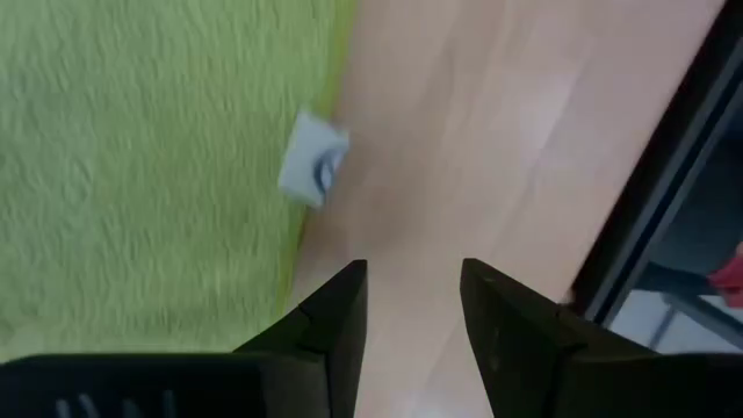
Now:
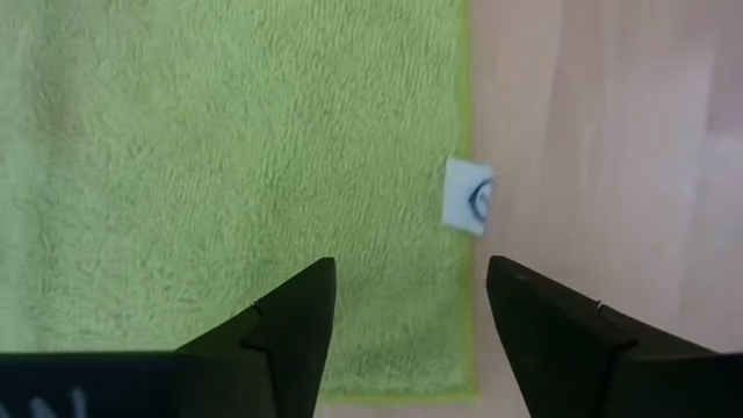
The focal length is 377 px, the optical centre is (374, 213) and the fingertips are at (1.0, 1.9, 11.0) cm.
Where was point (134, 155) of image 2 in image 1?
out of view
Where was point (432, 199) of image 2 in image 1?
[272, 154]
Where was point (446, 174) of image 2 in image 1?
[294, 130]
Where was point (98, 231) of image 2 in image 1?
out of view
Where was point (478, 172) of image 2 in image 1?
[332, 139]
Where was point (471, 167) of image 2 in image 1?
[326, 132]
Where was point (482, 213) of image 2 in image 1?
[326, 184]
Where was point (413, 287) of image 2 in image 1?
[228, 249]
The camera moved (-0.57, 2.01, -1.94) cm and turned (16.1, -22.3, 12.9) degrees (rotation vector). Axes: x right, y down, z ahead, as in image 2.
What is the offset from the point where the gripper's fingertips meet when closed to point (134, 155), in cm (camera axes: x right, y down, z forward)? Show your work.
In image 1: out of view, so can't triangulate
Depth by eye: about 12.9 cm
Right of the camera = (x - centre x) * depth / focal length = (134 - 374) * 12.9 / 377 = -8.2 cm
Down from the camera = (y - centre y) * depth / focal length = (155 - 213) * 12.9 / 377 = -2.0 cm
Offset = (right, down, depth) - fingertips = (-8.2, -2.0, 12.9) - (1.0, 1.9, 11.0) = (-9.2, -3.9, 1.9) cm
If I closed now, would that point be between the fingertips? no
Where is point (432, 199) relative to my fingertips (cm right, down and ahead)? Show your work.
In image 1: (272, 154)
Lens distortion: small
Corrected for the turn = (272, 154) rotated by (-16.1, 22.3, -12.9) degrees = (423, 268)
Shift in y = 268 - 199 = 69 px
Pixels from centre = 268 - 213 = 55 px
Depth = (focal length * move down - pixels from centre * move ahead) / shift = (377 * 2.01 - 55 * (-1.94)) / 69 = (757.77 - (-106.7)) / 69 = 864.47 / 69 = 12.5 cm
Right of the camera = (x - centre x) * depth / focal length = (432 - 374) * 12.5 / 377 = 1.9 cm
Down from the camera = (y - centre y) * depth / focal length = (199 - 213) * 12.5 / 377 = -0.5 cm
Offset = (right, down, depth) - fingertips = (1.9, -0.5, 12.5) - (1.0, 1.9, 11.0) = (0.9, -2.4, 1.5) cm
If I closed now, would that point be between the fingertips? no
